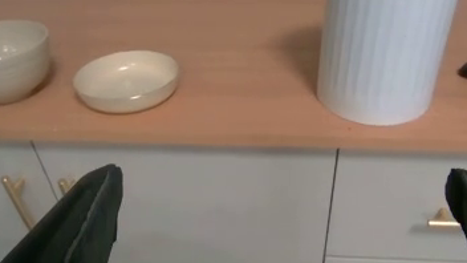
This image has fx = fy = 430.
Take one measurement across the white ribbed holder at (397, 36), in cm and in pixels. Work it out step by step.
Real size ≈ 12.6 cm
Edges: (324, 29), (444, 41)
Size in the image = √((444 − 324)² + (41 − 29)²) = 121 px
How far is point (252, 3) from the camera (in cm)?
82.6
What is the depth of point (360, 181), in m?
0.545
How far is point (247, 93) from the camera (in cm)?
55.6
